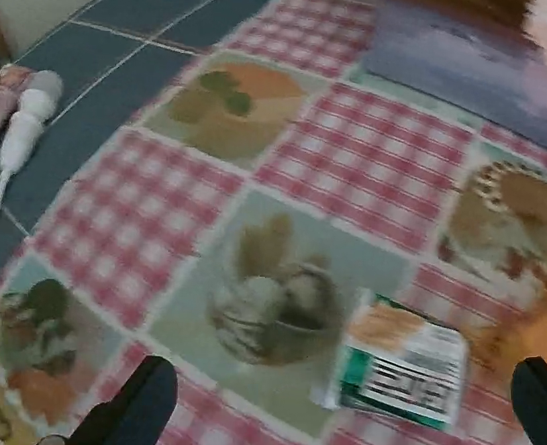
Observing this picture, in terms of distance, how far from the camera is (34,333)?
0.754 ft

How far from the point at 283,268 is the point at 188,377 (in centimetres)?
8.3

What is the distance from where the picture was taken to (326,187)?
262 mm

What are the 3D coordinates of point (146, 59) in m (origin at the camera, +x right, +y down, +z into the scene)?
(-0.133, -0.164, 0.376)

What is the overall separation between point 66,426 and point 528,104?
0.383m

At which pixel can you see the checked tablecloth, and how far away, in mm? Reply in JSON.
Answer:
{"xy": [185, 202], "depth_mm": 270}

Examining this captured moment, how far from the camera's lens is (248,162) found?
282mm

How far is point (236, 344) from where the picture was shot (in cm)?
21.4

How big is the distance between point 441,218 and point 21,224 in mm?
311

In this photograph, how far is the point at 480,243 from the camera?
0.744 ft

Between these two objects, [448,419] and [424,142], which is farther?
[424,142]

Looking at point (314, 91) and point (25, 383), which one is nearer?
point (25, 383)

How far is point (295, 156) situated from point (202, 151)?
0.069m

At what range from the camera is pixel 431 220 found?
0.788 ft

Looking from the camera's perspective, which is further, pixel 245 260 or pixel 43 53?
pixel 43 53

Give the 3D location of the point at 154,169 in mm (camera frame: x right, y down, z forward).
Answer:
(-88, -39, 289)

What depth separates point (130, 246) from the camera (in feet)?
0.841

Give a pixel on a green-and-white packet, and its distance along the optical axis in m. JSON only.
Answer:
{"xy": [397, 364], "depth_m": 0.172}

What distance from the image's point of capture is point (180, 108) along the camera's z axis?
1.059 ft
